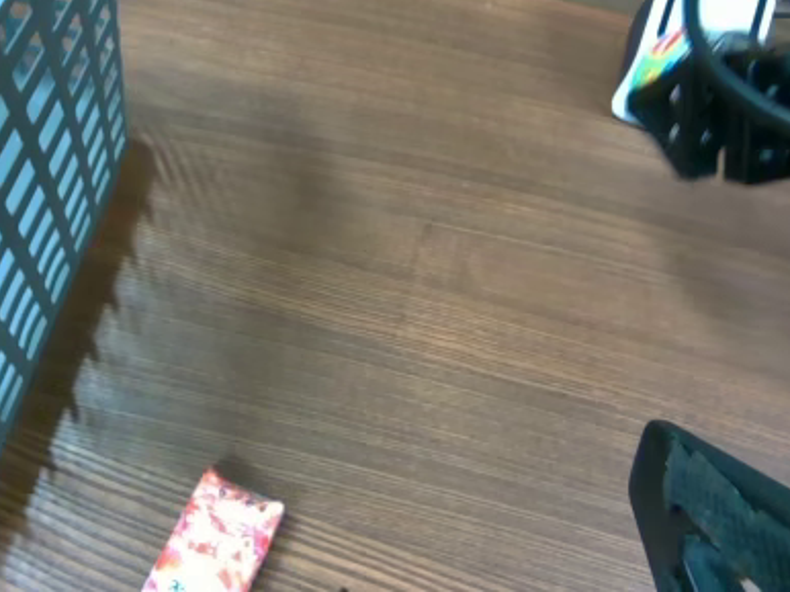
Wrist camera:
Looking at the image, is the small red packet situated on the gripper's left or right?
left
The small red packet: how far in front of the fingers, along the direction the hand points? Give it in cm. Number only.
16.7
